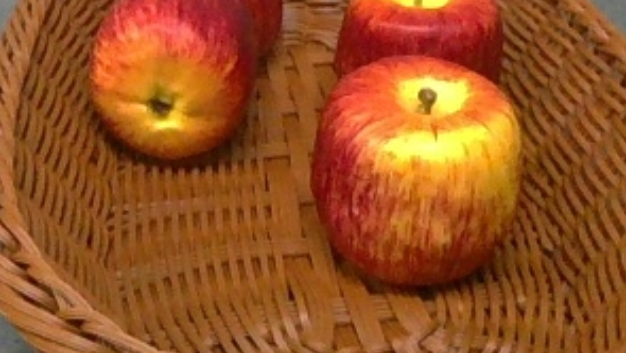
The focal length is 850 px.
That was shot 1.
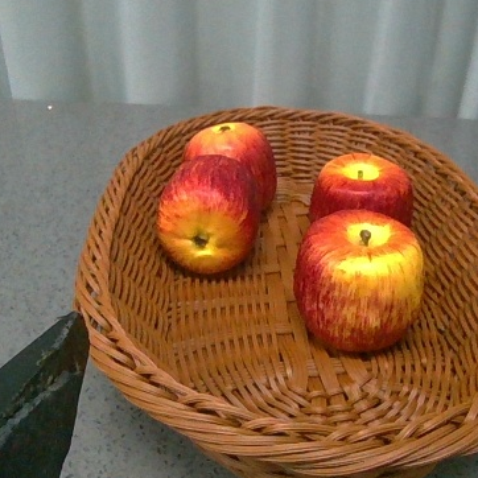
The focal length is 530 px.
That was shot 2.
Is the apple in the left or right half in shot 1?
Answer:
right
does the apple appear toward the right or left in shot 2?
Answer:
right
